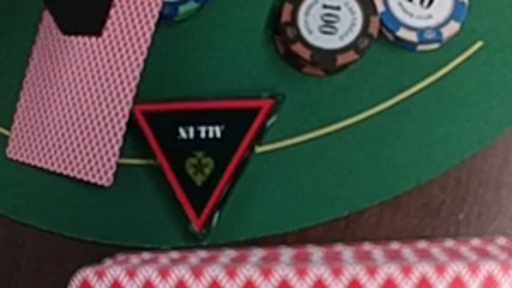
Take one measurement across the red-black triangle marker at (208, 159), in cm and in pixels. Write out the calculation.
Physical size ≈ 4.9 cm
Opposite edges: (206, 101), (212, 223)
Size in the image = √((212 - 206)² + (223 - 101)²) = 122 px
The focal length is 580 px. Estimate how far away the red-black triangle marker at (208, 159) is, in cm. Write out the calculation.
Depth = focal length × physical size / size in the image = 580 × 4.9 / 122 = 23.3 cm
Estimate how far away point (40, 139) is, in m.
0.234
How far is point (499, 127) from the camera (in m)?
0.236
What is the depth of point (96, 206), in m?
0.238
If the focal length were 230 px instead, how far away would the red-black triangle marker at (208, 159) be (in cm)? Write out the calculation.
Depth = focal length × physical size / size in the image = 230 × 4.9 / 122 = 9.2 cm
